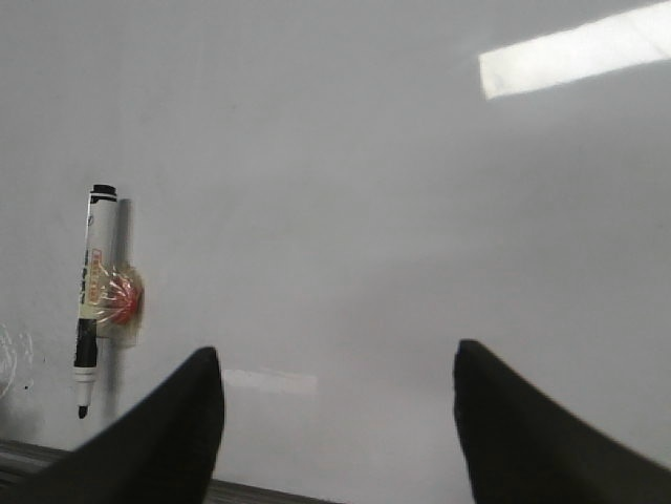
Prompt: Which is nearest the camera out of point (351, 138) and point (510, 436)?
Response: Point (510, 436).

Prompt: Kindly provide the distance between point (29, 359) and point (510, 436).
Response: 396 mm.

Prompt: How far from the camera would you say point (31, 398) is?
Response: 379 mm.

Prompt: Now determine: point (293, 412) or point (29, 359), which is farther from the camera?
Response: Point (29, 359).

